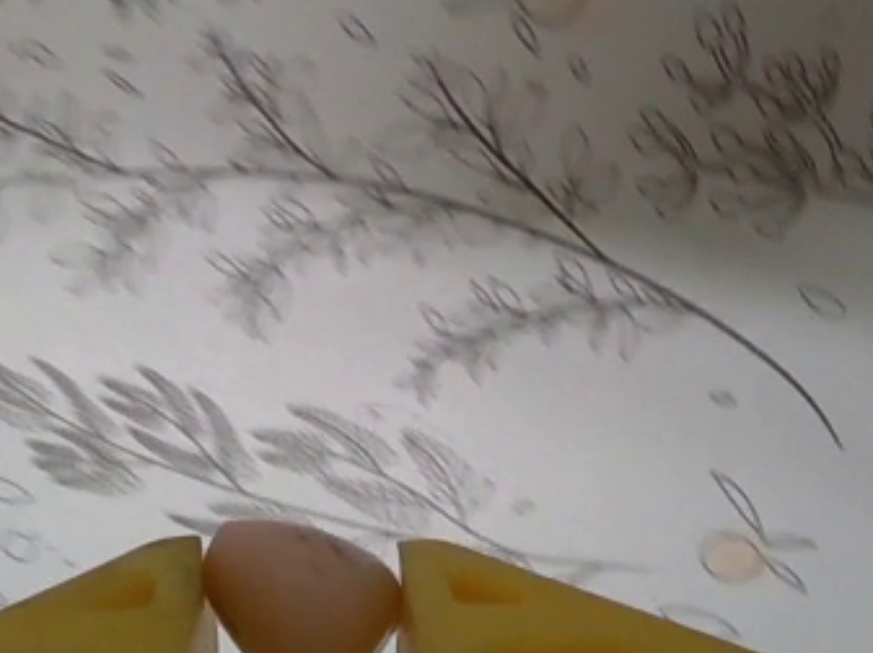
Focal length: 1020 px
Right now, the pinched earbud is 0.01 meters from the gripper tips.
